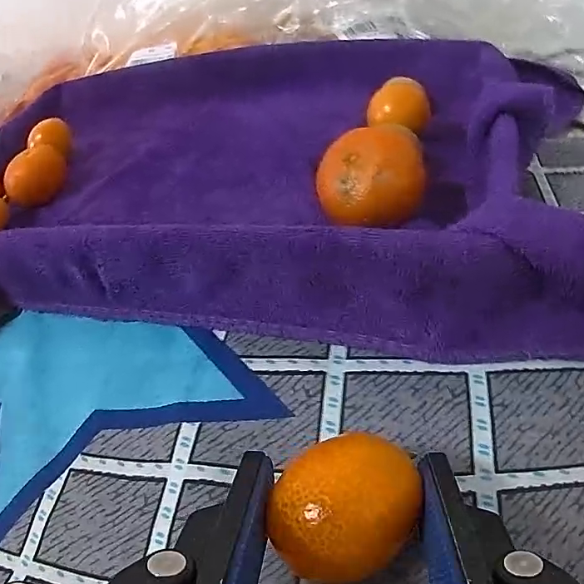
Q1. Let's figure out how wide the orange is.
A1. 3.5 centimeters

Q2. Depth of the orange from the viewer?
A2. 9.9 centimeters

